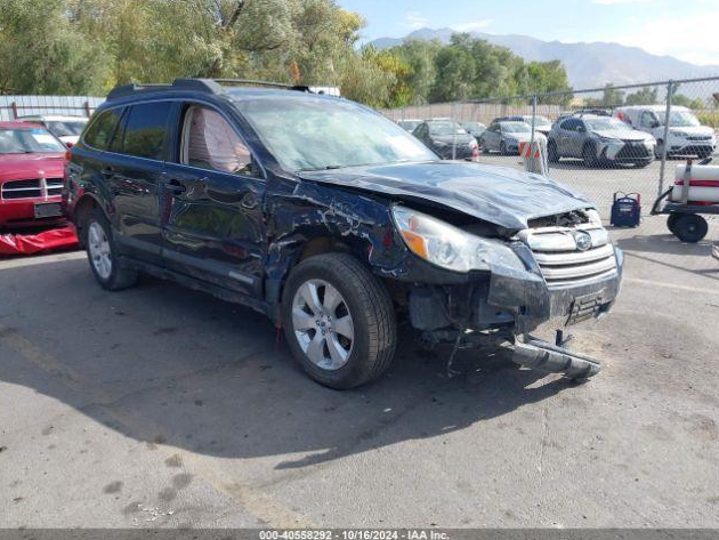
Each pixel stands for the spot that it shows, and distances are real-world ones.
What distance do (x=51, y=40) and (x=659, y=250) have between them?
2543 cm

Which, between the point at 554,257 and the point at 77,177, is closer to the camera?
the point at 554,257

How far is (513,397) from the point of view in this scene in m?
3.89

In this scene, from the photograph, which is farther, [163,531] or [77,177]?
[77,177]

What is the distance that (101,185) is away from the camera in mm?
5874

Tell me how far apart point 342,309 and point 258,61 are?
23.2 meters

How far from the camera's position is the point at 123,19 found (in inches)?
1277

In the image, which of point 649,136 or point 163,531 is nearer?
point 163,531

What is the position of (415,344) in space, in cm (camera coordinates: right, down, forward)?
(42, 55, 472)

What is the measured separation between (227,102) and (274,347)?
5.92 ft

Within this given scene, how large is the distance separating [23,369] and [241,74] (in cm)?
2178

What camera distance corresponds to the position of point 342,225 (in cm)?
370

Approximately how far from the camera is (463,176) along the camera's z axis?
418 cm

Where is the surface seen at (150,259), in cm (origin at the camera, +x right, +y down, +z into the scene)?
(-176, -9, 536)

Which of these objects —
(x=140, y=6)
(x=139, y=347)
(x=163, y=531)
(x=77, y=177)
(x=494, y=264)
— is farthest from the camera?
(x=140, y=6)

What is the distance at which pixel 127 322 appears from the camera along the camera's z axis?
5.34m

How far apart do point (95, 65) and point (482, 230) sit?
28133 millimetres

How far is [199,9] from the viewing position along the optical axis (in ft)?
76.9

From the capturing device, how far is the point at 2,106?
22223 mm

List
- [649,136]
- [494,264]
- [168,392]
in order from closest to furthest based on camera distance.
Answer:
[494,264]
[168,392]
[649,136]

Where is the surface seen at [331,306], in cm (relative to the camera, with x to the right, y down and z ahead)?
(-17, 22, 380)

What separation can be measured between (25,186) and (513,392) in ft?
21.8

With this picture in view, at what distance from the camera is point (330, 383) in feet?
12.8
